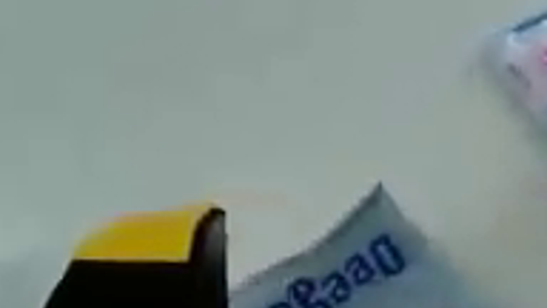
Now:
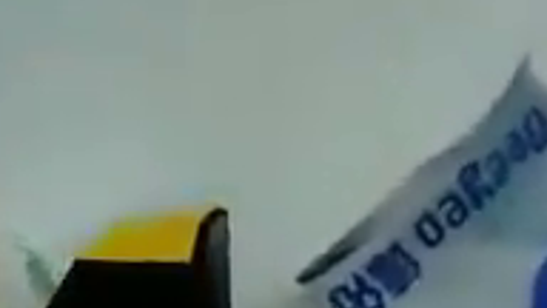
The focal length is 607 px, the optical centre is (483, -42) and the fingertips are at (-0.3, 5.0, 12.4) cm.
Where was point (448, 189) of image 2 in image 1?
[281, 298]
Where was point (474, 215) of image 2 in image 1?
out of view
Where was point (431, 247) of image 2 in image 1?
out of view
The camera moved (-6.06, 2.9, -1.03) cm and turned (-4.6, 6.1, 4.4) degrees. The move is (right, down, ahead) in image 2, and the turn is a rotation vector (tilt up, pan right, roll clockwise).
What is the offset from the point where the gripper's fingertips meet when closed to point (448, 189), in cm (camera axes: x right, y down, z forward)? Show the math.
In image 1: (281, 298)
Lens distortion: too large to triangulate
Depth: about 16.9 cm
Right of the camera: about -1.0 cm
Down from the camera: about 6.8 cm
Offset = (right, down, depth) - fingertips = (-1.0, 6.8, 16.9) - (-0.3, 5.0, 12.4) = (-0.7, 1.8, 4.5) cm
If I closed now, would that point be between the fingertips? no
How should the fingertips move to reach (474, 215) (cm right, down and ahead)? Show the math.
In image 1: out of view, so can't triangulate
Depth: about 17.3 cm
Right of the camera: about -0.3 cm
Down from the camera: about 7.8 cm
Offset = (right, down, depth) - fingertips = (-0.3, 7.8, 17.3) - (-0.3, 5.0, 12.4) = (0.0, 2.8, 4.9) cm
If I closed now, would that point be between the fingertips? no
